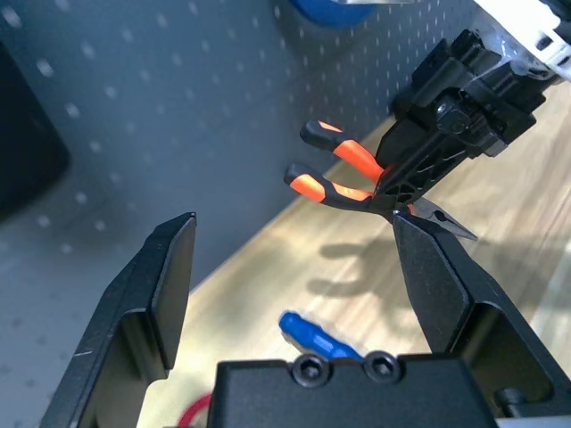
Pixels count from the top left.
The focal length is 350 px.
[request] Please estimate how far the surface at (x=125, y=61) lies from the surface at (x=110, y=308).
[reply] ~192 millimeters
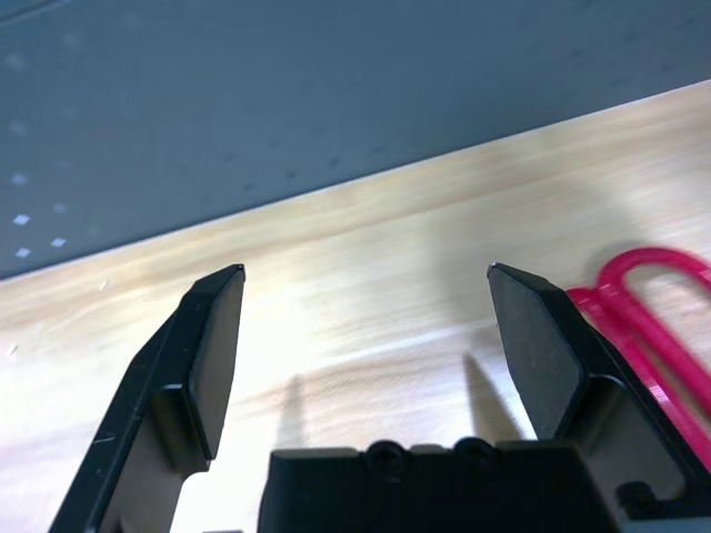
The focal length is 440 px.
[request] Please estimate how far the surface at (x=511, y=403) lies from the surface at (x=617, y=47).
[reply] ~168 millimeters
